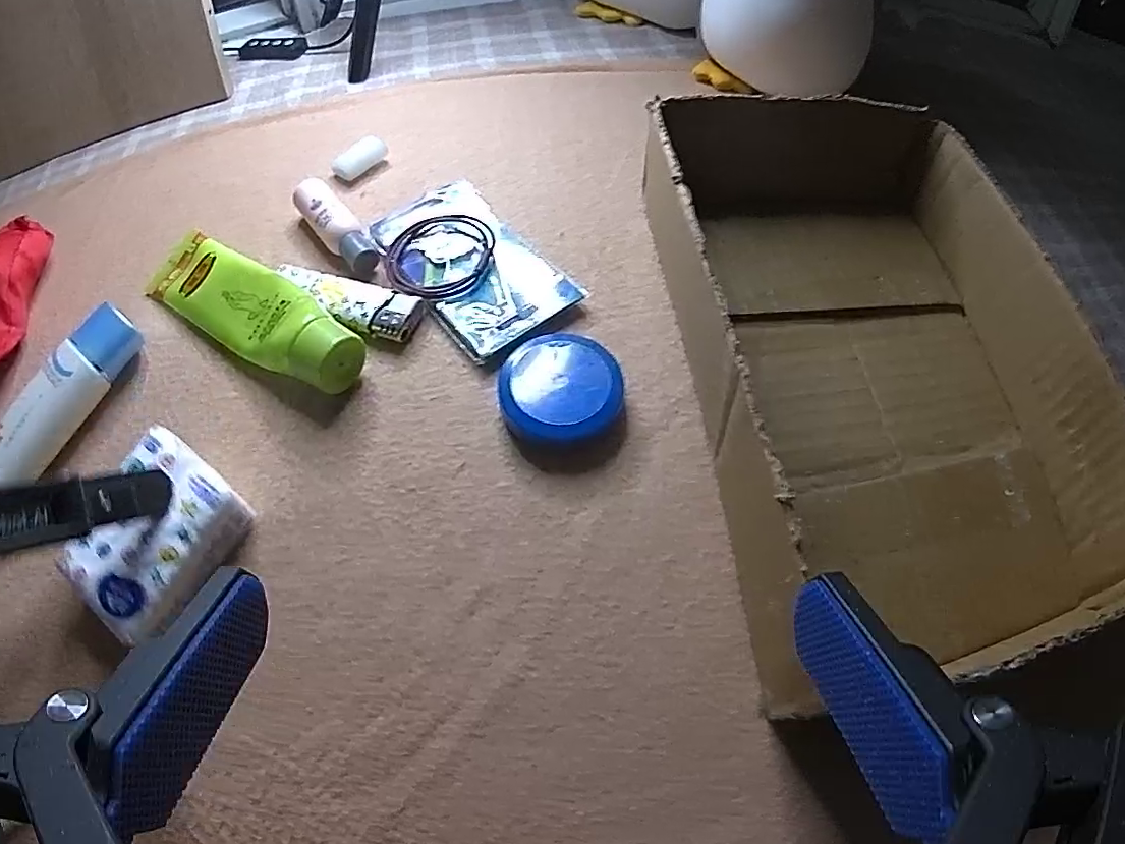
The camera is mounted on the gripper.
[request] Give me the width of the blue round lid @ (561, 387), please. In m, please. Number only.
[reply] 0.049
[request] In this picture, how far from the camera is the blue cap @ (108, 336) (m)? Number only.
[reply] 0.260
